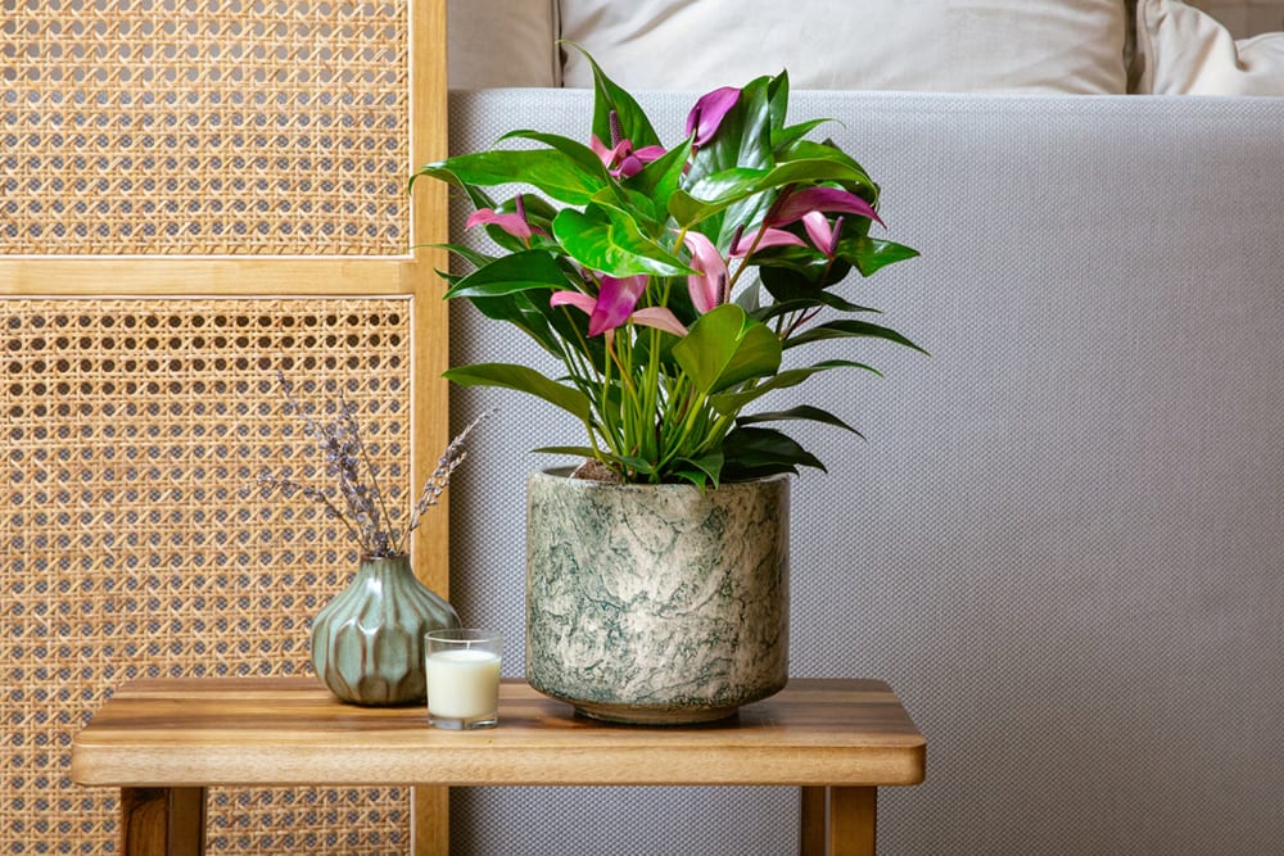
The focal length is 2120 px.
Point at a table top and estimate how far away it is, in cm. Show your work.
Pixel: (488, 755)
Edges: (77, 736), (925, 742)
Apparent size = √((925 - 77)² + (742 - 736)²) = 848 px
True size ≈ 48.7 cm
Depth = focal length · true size / apparent size = 2120 · 48.7 / 848 = 121.8 cm
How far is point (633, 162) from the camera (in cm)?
120.3
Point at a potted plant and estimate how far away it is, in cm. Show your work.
Pixel: (668, 381)
Edges: (652, 720), (699, 99)
Apparent size = √((699 - 652)² + (720 - 99)²) = 623 px
True size ≈ 36.5 cm
Depth = focal length · true size / apparent size = 2120 · 36.5 / 623 = 124.2 cm
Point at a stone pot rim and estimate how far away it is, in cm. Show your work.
Pixel: (647, 488)
Edges: (529, 478), (786, 483)
Apparent size = √((786 - 529)² + (483 - 478)²) = 257 px
True size ≈ 15.8 cm
Depth = focal length · true size / apparent size = 2120 · 15.8 / 257 = 130.3 cm
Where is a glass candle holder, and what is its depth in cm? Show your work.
Pixel: (462, 678)
Edges: (461, 628), (464, 729)
Apparent size = √((464 - 461)² + (729 - 628)²) = 101 px
True size ≈ 6.0 cm
Depth = focal length · true size / apparent size = 2120 · 6.0 / 101 = 125.9 cm
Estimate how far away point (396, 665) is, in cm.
128.2
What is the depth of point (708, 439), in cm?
126.5
